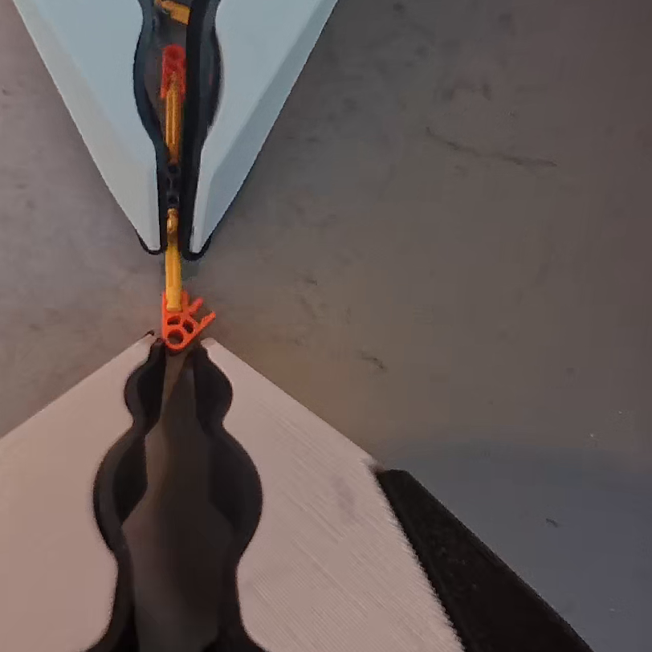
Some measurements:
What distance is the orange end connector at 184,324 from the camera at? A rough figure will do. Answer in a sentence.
Measured from the camera, the orange end connector at 184,324 is 15 cm away.
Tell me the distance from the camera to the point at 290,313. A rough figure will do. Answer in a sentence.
From where the picture was taken, the point at 290,313 is about 16 cm away.
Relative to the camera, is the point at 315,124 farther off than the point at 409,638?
Yep.
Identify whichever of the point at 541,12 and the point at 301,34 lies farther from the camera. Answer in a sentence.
Seen from the camera, of the point at 541,12 and the point at 301,34 the further one is the point at 541,12.
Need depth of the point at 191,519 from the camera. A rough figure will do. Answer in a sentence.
Relative to the camera, the point at 191,519 sits at a depth of 14 cm.
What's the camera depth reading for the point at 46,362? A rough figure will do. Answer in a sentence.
From the lens, the point at 46,362 is about 14 cm away.
